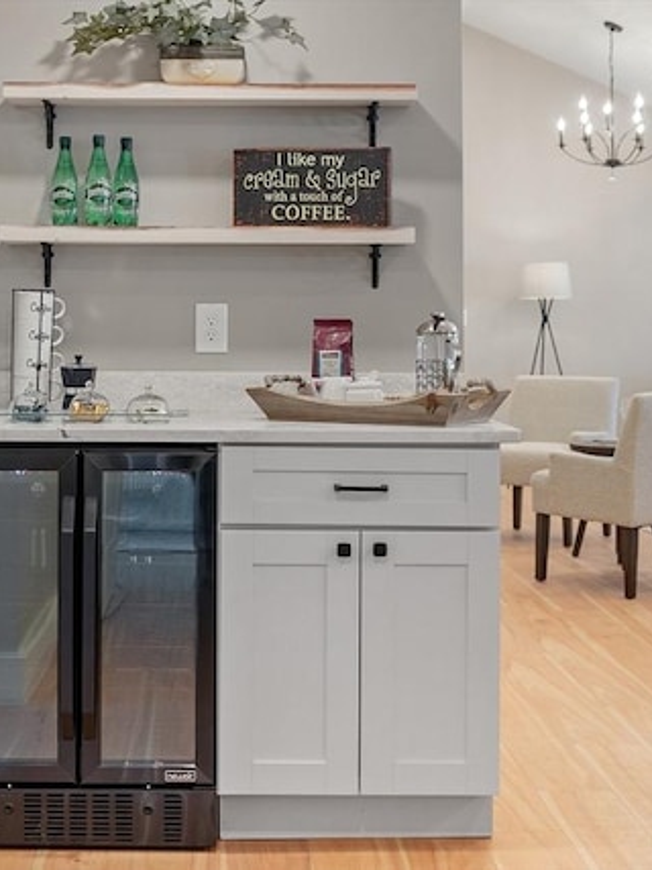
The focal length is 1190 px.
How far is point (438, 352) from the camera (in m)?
2.82
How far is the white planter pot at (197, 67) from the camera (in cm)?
284.8
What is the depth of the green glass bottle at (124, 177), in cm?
290.8
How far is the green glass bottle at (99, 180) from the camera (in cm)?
290.4
